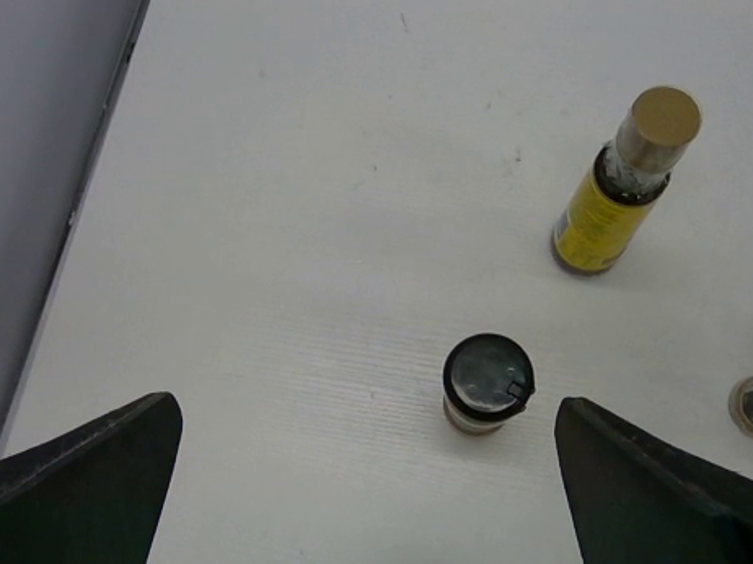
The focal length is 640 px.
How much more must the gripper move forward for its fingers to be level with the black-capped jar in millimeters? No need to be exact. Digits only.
81
